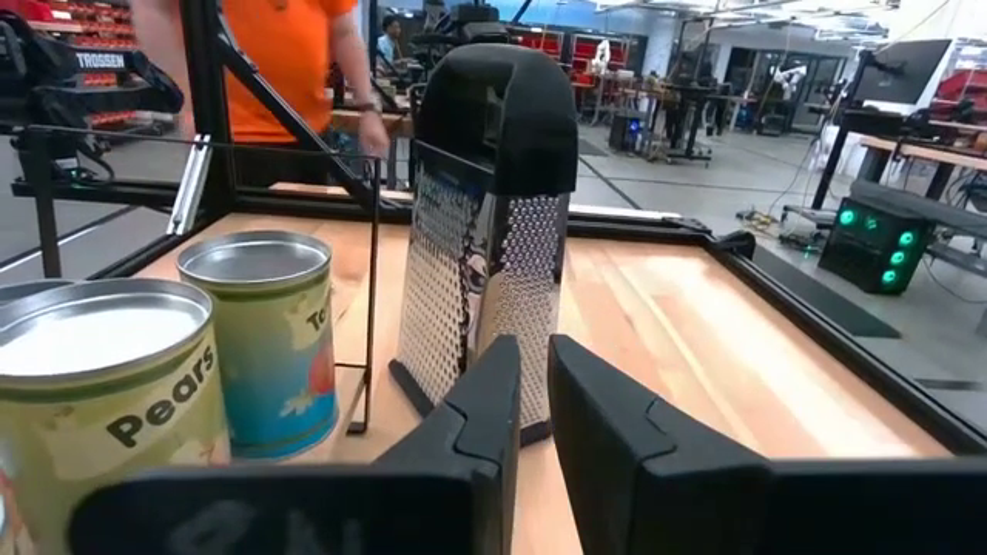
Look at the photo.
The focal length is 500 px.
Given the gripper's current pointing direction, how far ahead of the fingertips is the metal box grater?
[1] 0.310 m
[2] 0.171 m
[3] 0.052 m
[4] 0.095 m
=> [2]
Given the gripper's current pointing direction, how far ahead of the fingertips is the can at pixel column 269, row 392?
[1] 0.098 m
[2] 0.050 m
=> [1]
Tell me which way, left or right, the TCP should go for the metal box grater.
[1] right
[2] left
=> [2]
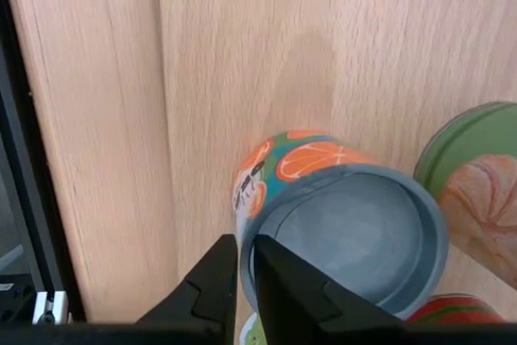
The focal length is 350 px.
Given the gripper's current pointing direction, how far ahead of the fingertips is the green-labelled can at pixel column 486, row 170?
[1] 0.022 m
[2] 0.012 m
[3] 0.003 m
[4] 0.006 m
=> [1]
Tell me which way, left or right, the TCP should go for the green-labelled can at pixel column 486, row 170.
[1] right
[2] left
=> [1]
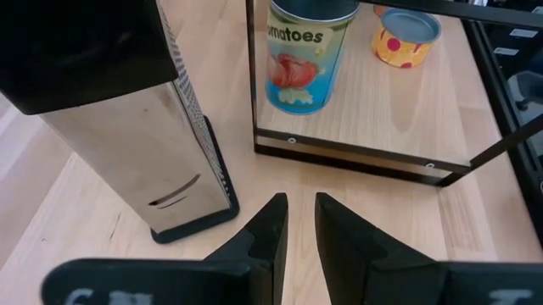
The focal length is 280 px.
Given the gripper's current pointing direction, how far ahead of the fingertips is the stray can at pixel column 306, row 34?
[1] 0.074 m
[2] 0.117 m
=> [2]
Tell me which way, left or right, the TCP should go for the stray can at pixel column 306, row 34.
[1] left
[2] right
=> [2]
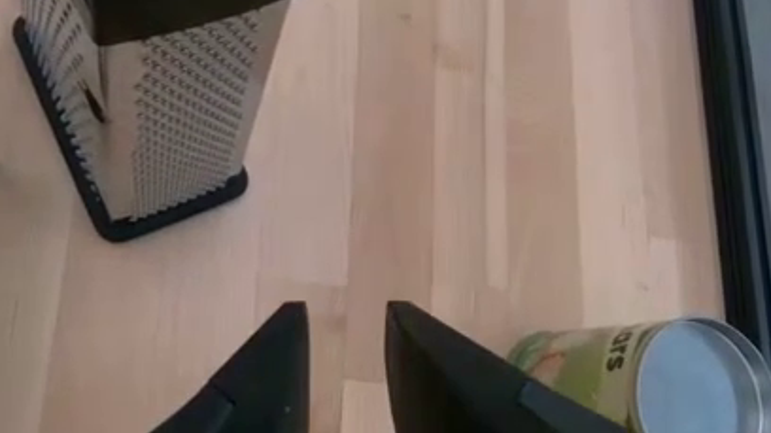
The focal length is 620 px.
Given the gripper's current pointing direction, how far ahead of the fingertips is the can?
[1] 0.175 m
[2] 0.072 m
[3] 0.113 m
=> [3]
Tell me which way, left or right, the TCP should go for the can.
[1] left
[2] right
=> [2]
